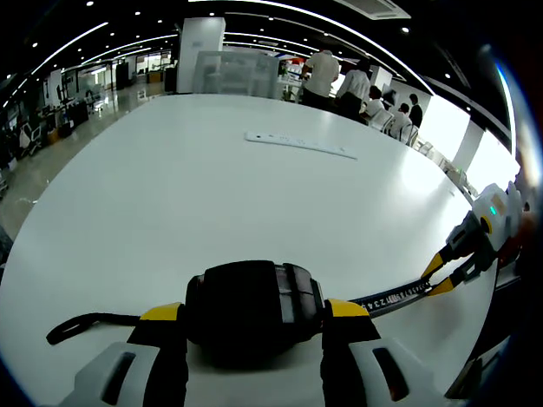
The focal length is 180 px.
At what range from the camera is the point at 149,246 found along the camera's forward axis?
155 mm

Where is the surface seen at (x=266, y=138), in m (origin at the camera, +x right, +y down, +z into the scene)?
(-0.009, -0.140, 0.380)

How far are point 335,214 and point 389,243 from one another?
0.316ft

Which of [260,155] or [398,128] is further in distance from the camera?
[398,128]

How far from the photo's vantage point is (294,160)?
1.086 feet

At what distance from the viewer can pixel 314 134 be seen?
46.7cm

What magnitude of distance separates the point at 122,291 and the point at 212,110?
52.7 cm

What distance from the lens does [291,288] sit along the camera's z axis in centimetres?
7.8

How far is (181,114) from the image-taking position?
44.3 cm

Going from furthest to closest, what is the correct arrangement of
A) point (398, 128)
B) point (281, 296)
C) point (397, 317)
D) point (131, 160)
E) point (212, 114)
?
point (398, 128)
point (212, 114)
point (131, 160)
point (397, 317)
point (281, 296)

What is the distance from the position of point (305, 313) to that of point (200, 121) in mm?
475

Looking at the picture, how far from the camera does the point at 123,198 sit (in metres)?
0.191

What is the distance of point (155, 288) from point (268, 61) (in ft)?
3.806

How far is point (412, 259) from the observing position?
207 millimetres

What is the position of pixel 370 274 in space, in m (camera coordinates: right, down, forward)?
(0.117, 0.081, 0.180)

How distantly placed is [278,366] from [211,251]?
12.4cm

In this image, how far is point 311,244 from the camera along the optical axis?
19.9cm

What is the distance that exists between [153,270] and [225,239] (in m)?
0.081

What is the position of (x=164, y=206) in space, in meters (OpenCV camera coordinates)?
(-0.130, 0.003, 0.196)

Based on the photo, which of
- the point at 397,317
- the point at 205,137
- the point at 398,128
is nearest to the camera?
the point at 397,317

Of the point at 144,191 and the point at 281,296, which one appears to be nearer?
the point at 281,296

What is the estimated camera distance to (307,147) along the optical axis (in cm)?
38.7

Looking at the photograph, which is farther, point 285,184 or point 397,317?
point 285,184
